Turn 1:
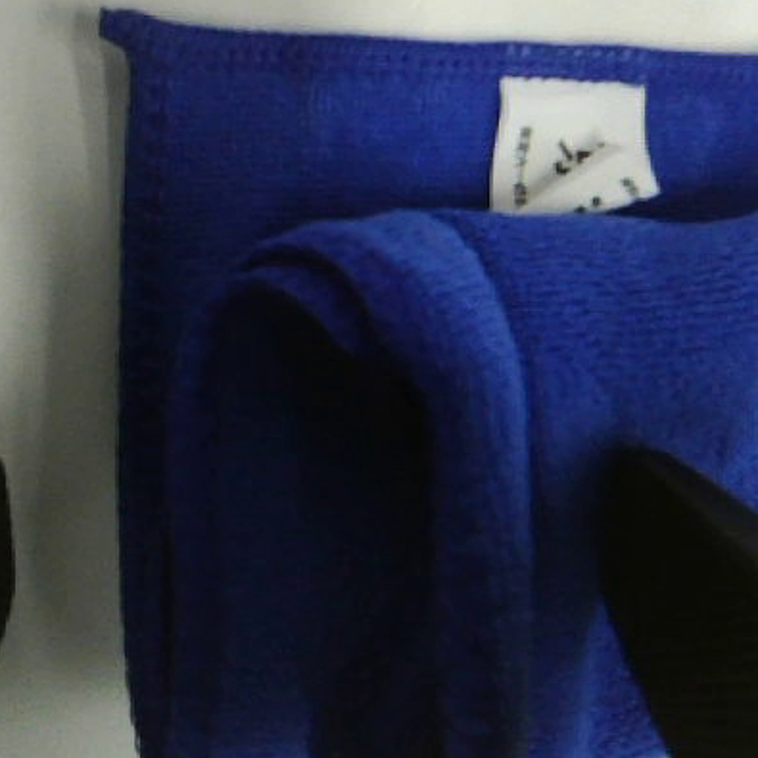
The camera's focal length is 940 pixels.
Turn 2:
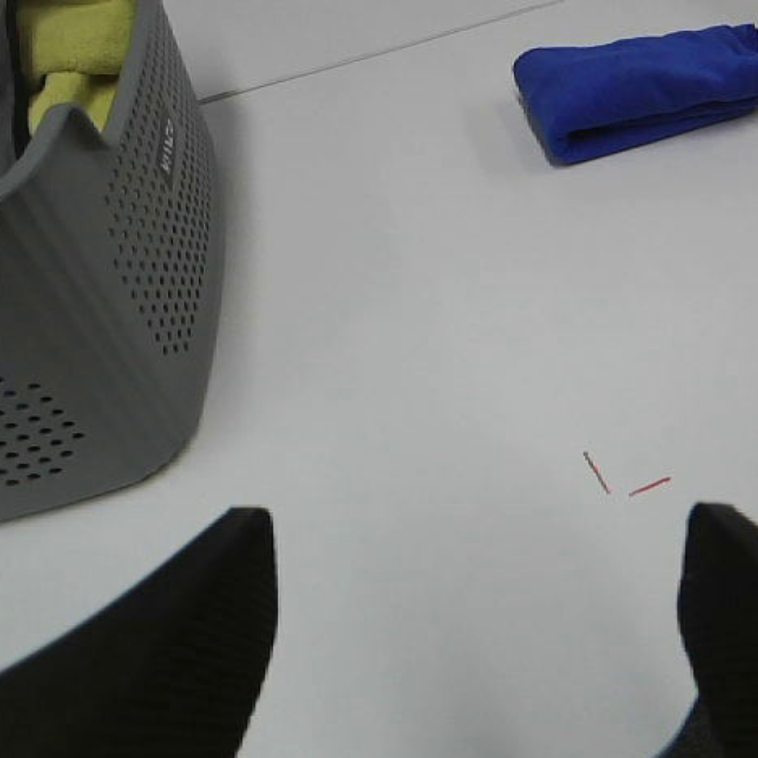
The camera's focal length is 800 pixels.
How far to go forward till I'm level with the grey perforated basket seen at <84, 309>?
Roughly 22.5cm.
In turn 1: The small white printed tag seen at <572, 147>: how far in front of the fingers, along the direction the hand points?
Roughly 4.1cm.
